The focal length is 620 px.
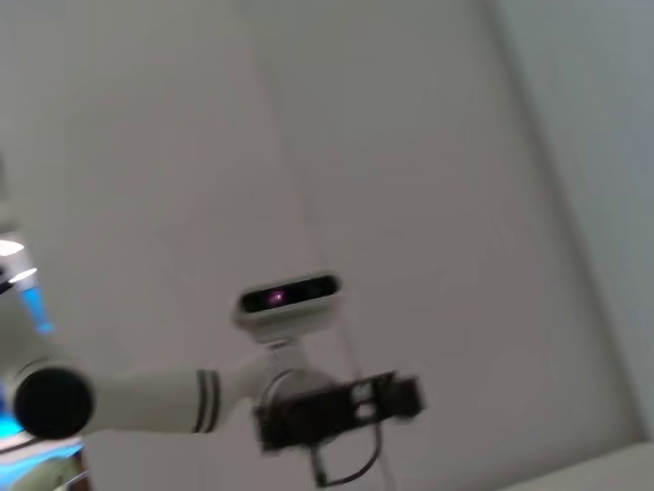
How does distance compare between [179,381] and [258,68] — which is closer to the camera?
[179,381]

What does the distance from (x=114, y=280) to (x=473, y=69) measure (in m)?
0.595

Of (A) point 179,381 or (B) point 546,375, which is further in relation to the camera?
(B) point 546,375

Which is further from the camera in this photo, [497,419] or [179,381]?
[497,419]

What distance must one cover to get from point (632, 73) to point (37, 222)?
767 millimetres

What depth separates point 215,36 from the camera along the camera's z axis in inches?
35.42

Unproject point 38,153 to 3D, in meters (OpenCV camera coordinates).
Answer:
(-0.402, -0.128, 0.850)

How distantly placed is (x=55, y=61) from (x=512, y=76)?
2.134 feet

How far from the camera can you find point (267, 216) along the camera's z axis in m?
0.867

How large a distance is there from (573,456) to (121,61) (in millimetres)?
835

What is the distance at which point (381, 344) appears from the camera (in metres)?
0.856

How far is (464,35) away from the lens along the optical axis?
0.930 metres

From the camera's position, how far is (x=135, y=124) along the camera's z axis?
869mm

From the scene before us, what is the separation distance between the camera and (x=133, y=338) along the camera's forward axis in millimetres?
826

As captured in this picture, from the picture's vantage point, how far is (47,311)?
819mm

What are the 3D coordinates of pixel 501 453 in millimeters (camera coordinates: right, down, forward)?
(228, 280, 851)

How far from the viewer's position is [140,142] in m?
0.866

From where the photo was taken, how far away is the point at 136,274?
838mm

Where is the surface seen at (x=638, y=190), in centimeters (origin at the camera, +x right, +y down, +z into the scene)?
(36.6, -6.9, 75.4)

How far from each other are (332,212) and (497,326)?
0.282m

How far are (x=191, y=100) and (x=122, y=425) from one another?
1.680 ft
